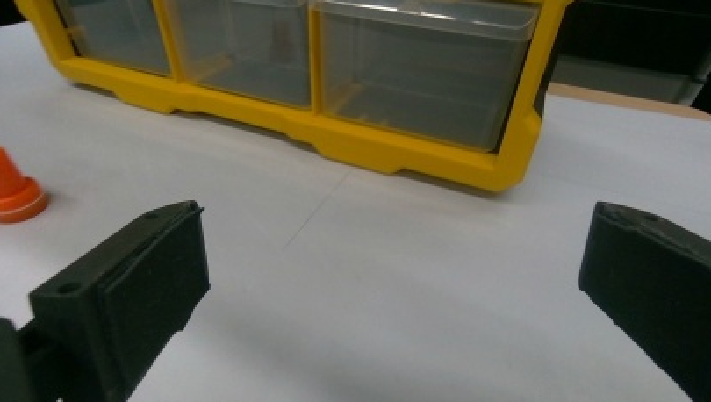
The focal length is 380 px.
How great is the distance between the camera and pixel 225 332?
0.516 ft

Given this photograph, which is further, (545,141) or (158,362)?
(545,141)

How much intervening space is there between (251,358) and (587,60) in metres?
1.533

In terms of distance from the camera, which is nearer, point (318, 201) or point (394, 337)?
point (394, 337)

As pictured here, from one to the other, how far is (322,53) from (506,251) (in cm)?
15.4

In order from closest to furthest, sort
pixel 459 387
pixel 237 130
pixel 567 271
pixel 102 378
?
1. pixel 102 378
2. pixel 459 387
3. pixel 567 271
4. pixel 237 130

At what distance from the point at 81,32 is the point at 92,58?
0.021m

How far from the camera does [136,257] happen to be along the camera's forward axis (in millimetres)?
64

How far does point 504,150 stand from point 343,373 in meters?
0.141

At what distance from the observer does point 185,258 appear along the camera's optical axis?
77 millimetres

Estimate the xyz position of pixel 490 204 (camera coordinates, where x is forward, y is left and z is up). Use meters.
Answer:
(0.226, -0.081, -0.002)

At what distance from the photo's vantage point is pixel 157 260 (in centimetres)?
6.8

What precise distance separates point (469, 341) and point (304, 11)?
19.2cm

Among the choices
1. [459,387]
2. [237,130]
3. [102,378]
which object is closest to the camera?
[102,378]

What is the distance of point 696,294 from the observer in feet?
0.212

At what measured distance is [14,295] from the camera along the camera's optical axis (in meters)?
0.169

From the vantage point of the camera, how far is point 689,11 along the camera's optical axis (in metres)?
1.137

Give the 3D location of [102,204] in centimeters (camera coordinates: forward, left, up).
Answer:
(21.9, 14.5, -0.2)

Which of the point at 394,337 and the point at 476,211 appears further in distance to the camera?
the point at 476,211

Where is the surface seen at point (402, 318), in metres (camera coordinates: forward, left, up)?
(0.164, -0.021, -0.051)

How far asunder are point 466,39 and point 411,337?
0.145 m

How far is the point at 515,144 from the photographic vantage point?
0.202 m

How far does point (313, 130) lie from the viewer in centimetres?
25.0
